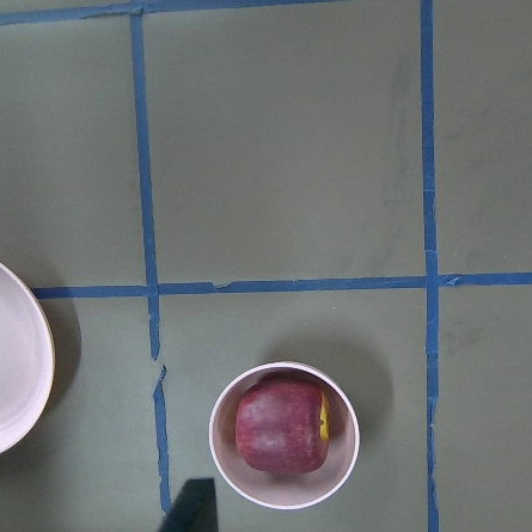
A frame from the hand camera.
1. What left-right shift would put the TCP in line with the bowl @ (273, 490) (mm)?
Best guess: 70 millimeters to the left.
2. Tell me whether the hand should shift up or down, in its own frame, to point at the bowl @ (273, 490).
In the tool frame, pointing straight at the bowl @ (273, 490) requires the gripper to move down.
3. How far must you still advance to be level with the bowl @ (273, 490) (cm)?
28.0 centimeters in the pointing direction.
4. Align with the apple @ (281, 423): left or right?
The answer is left.
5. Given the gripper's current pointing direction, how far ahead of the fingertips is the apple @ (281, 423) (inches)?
It's 10.4 inches.
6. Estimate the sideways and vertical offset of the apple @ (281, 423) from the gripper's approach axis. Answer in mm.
Go 61 millimeters to the left and 75 millimeters down.
